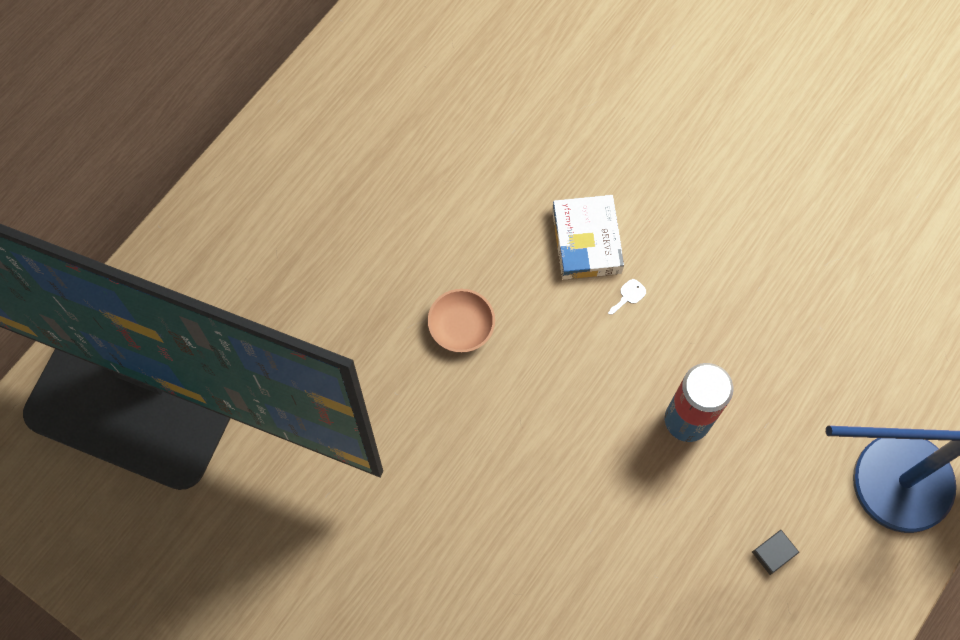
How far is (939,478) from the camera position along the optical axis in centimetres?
140.3

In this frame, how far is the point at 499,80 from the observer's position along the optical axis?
1.582m

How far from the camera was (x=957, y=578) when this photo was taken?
202.9 cm

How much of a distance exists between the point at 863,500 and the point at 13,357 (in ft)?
4.678

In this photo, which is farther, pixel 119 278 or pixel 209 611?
pixel 209 611

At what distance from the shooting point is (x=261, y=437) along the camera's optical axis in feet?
4.674

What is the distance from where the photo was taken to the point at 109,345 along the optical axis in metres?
1.235

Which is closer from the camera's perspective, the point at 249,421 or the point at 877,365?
the point at 249,421

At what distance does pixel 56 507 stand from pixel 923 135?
1.115 meters

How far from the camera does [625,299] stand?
1482 millimetres

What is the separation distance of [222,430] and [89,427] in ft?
0.487

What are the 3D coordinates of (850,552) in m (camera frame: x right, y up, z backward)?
(0.406, -0.255, -1.388)

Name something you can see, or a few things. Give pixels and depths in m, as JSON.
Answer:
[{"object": "block", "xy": [775, 552], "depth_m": 1.371}, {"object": "box", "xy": [587, 237], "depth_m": 1.482}]

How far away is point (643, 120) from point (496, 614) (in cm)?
62.6

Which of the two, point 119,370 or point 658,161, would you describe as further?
point 658,161

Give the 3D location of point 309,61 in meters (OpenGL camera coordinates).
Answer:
(-0.214, 0.324, -1.589)

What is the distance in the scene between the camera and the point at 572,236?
1482 mm

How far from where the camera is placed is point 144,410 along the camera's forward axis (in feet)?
4.671
